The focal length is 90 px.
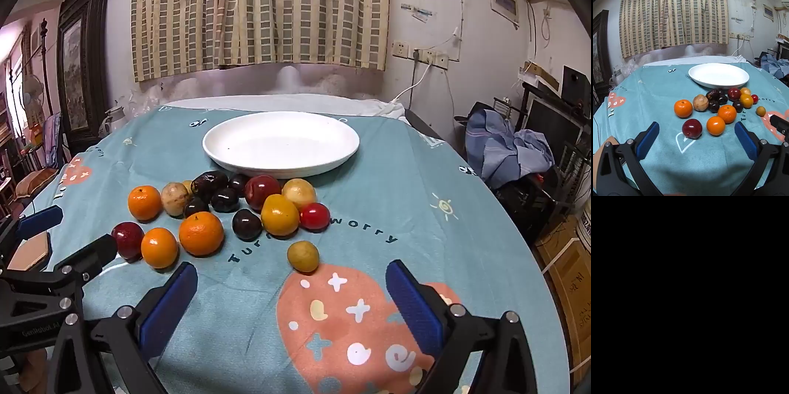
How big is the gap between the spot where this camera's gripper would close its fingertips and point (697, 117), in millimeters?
94

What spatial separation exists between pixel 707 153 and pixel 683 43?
1.088m

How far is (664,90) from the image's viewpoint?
13.13 inches

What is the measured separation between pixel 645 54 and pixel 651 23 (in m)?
0.464

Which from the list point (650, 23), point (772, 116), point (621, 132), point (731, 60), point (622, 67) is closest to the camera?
point (772, 116)

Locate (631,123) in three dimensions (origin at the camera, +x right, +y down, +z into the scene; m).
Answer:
(-0.163, 0.070, 0.208)

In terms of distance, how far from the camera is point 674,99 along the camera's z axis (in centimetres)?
28.5

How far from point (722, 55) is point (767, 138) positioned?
1.234m

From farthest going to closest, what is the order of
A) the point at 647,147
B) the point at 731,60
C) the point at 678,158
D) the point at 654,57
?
1. the point at 654,57
2. the point at 731,60
3. the point at 678,158
4. the point at 647,147

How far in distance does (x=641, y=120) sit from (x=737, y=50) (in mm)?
1349

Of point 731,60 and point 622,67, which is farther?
point 622,67

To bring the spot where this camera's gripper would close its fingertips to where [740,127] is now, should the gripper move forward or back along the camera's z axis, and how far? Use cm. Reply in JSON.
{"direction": "back", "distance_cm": 4.3}

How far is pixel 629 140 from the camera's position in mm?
67

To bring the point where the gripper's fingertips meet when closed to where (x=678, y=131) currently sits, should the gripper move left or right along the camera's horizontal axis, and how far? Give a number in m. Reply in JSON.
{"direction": "left", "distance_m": 0.036}

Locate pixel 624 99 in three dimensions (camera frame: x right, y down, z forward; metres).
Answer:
(-0.259, 0.009, 0.294)

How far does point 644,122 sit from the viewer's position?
0.696 ft

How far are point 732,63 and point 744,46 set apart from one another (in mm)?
889

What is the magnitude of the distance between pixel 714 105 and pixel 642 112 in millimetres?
201

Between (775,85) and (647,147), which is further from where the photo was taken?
(775,85)

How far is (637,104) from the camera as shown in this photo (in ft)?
0.886

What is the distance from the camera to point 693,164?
12.9 centimetres

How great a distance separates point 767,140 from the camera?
0.426ft

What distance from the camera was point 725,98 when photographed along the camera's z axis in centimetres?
24.1

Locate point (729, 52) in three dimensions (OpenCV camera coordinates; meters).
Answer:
(0.533, -0.633, 1.096)

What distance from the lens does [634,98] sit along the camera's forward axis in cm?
29.7

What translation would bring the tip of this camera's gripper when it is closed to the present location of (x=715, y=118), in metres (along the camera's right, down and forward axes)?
(0.041, 0.010, 0.044)

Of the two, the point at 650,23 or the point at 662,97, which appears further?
the point at 650,23
